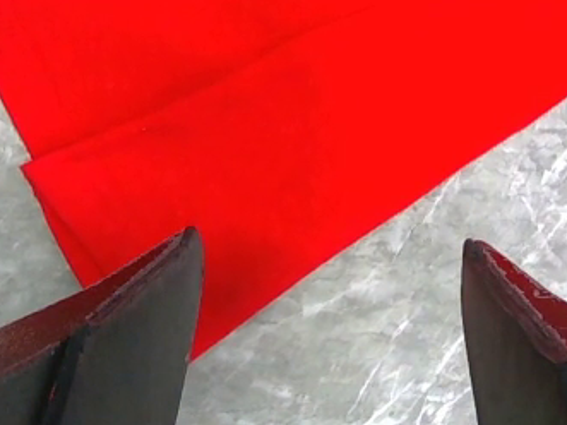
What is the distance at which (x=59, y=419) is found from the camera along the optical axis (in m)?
0.084

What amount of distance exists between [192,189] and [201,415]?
9.9 cm

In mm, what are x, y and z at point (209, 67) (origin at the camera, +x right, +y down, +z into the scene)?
(-28, -57, 263)

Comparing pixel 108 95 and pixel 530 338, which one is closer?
pixel 530 338

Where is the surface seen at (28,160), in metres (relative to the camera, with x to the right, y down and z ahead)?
(-0.090, -0.019, 0.248)

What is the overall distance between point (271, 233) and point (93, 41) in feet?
0.335

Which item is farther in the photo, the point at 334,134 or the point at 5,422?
the point at 334,134

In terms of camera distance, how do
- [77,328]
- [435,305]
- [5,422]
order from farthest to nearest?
1. [435,305]
2. [77,328]
3. [5,422]

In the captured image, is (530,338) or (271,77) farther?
(271,77)

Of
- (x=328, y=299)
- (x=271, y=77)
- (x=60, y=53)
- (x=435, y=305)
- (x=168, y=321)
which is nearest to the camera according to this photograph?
(x=168, y=321)

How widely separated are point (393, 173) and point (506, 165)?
0.075 m

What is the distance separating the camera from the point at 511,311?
10.0cm

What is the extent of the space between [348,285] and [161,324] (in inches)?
7.76

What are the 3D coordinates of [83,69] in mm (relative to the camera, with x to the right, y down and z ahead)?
(-71, -52, 246)

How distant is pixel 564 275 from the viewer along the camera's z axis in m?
0.372

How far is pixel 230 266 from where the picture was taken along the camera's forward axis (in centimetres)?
28.0

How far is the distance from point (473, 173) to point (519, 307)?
24.1 centimetres

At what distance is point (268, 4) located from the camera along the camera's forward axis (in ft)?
0.876

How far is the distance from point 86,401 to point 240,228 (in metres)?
0.188

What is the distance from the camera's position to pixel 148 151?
10.18 inches

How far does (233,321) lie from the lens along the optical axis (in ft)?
0.930

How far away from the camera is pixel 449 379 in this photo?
13.79 inches

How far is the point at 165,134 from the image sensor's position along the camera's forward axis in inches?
10.25
